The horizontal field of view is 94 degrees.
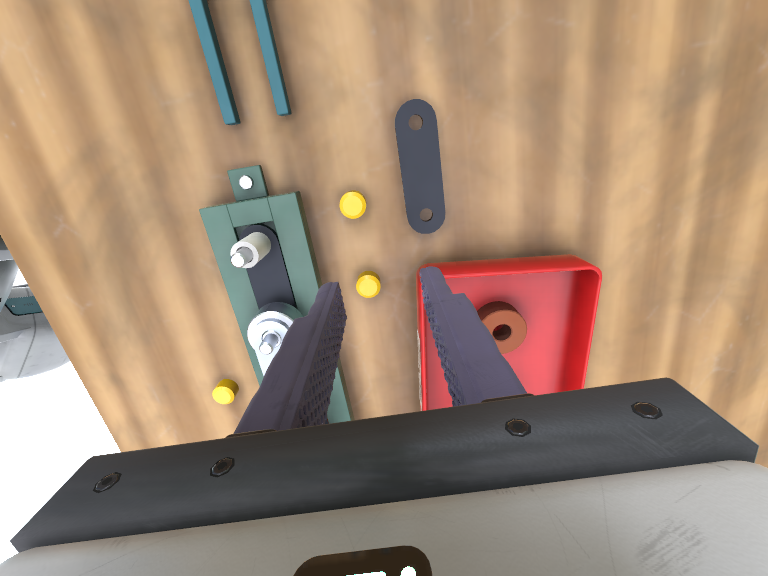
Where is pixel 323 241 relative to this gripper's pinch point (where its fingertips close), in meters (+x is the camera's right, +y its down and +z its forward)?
(-0.046, -0.039, 0.068)

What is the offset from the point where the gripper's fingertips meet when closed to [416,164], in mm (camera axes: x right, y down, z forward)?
(24, -91, 45)

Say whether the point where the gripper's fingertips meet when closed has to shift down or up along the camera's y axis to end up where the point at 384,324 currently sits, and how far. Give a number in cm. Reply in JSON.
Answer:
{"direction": "down", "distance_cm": 2.8}

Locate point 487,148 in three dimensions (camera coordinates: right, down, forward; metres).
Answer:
(0.074, -0.099, 0.254)

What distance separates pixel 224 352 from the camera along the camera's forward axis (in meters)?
0.311

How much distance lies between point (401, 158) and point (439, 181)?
3.2cm

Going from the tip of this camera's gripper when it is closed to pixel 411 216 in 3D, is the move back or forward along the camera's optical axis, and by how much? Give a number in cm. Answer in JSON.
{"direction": "forward", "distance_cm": 5.8}

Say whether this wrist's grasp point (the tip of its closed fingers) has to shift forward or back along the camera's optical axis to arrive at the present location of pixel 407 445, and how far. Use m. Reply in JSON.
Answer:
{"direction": "back", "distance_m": 0.140}

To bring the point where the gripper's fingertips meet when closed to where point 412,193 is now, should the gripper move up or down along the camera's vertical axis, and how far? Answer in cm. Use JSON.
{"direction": "up", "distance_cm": 7.2}

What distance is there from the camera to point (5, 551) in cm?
168.8

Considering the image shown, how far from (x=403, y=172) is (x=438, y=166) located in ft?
0.082

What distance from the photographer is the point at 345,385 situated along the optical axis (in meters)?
0.319

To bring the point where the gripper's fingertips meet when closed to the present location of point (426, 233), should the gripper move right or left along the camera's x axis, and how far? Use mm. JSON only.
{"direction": "right", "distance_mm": 33}

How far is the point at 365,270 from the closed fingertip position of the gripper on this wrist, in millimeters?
80

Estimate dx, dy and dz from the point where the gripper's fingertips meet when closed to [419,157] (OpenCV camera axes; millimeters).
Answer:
(26, -95, 43)

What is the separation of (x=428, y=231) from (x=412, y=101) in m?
0.089

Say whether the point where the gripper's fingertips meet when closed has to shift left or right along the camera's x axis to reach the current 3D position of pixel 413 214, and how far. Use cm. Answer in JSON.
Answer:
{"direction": "right", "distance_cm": 2.3}

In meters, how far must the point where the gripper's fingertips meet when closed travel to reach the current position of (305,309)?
0.095

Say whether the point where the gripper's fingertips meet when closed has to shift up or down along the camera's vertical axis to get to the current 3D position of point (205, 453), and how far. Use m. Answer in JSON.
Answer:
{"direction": "down", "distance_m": 0.032}

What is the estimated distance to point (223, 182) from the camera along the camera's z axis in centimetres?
26.0
